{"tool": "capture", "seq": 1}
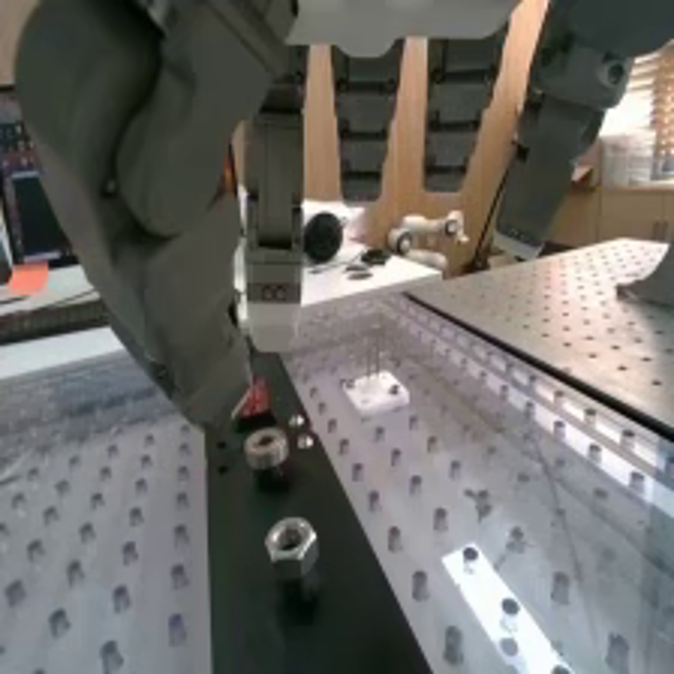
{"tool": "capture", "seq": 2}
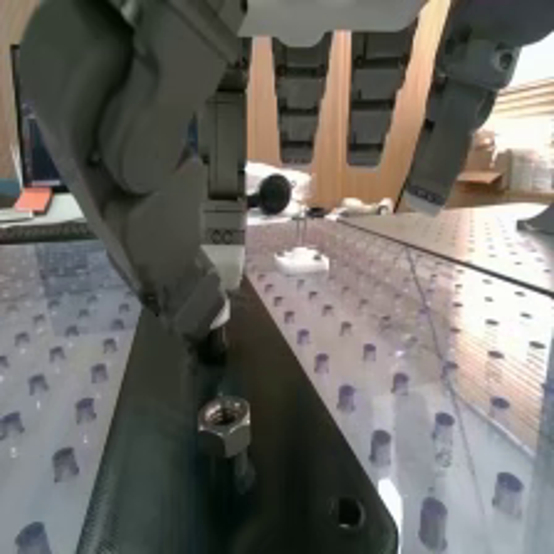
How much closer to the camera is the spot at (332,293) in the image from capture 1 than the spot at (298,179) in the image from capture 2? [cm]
41.8 centimetres
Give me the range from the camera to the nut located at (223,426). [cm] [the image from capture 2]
8.2 centimetres
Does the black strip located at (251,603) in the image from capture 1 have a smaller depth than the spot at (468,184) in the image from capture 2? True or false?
true
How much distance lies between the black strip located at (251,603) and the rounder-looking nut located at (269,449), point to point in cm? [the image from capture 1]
7.4 centimetres
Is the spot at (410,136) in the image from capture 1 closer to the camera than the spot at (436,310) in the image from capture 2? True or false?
false
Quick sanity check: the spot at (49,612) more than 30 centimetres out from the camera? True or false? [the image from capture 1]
false
